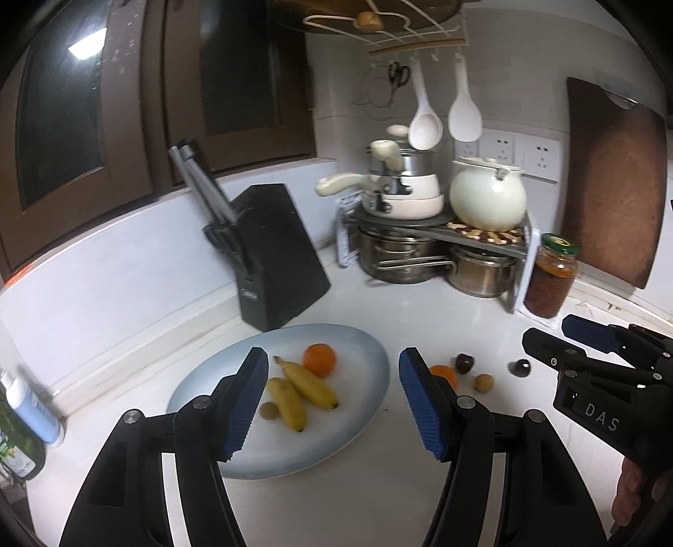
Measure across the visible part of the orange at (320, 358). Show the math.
True size ≈ 4.4 cm
Endpoints: (306, 349), (334, 368)
Apparent size = √((334 − 306)² + (368 − 349)²) = 34 px
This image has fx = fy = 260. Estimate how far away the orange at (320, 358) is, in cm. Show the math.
Depth = focal length × true size ÷ apparent size = 260 × 4.4 ÷ 34 = 33.6 cm
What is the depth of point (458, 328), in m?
0.395
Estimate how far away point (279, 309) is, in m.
0.425
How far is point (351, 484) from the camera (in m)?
0.206
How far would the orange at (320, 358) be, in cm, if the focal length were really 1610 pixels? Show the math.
Depth = focal length × true size ÷ apparent size = 1610 × 4.4 ÷ 34 = 208.4 cm
